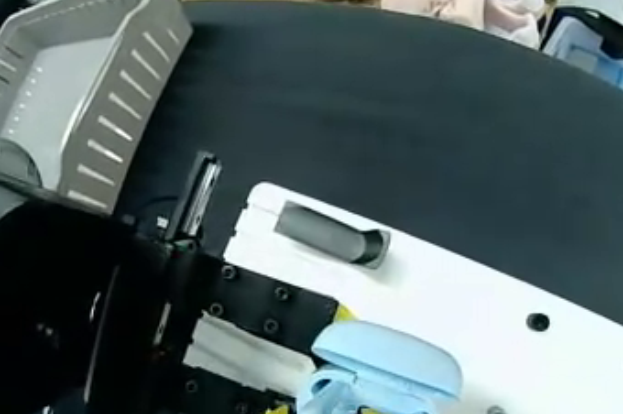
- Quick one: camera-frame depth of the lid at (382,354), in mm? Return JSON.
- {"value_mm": 109}
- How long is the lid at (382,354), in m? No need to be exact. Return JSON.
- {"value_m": 0.04}
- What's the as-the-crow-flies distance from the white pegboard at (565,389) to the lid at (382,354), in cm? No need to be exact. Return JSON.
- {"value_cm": 16}
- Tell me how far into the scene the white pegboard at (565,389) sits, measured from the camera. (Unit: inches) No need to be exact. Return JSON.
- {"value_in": 8}
